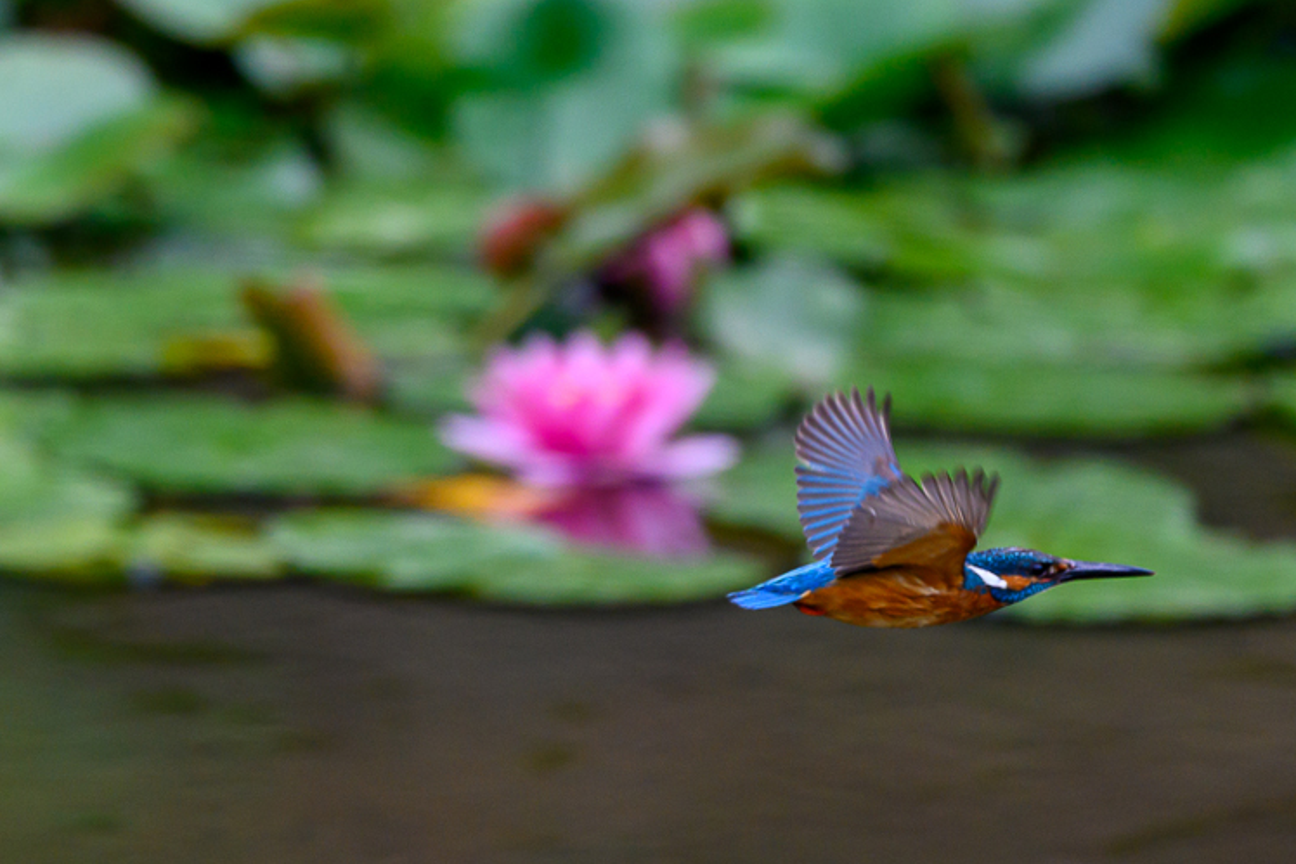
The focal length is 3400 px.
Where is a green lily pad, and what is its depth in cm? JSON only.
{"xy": [491, 561], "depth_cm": 145.3}
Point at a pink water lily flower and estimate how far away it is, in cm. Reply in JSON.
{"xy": [598, 435], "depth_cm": 155.9}
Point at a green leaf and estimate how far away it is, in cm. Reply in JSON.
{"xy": [1078, 530], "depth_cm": 148.5}
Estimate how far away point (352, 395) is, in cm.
167.8
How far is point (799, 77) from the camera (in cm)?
207.1
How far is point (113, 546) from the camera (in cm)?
145.9
